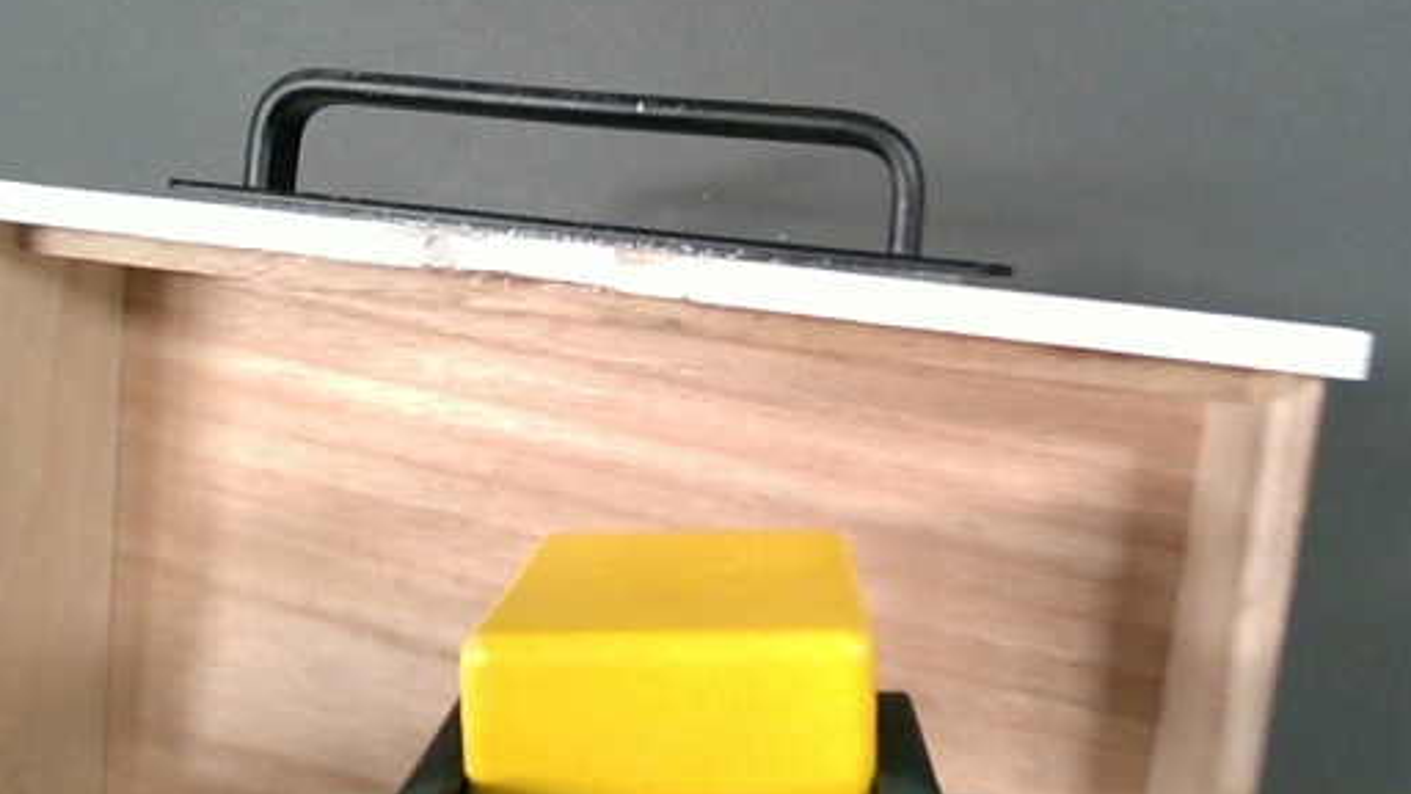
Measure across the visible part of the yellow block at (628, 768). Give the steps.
Real size ≈ 4.9 cm
Edges: (468, 771), (873, 765)
Size in the image = √((873 - 468)² + (771 - 765)²) = 405 px
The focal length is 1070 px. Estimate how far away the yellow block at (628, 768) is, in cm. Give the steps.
Distance from the camera = focal length · real size / size in the image = 1070 · 4.9 / 405 = 12.9 cm
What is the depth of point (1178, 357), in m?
0.19
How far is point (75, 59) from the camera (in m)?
0.42
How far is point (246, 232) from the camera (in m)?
0.22
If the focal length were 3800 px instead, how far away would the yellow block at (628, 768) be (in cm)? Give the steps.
Distance from the camera = focal length · real size / size in the image = 3800 · 4.9 / 405 = 46.0 cm
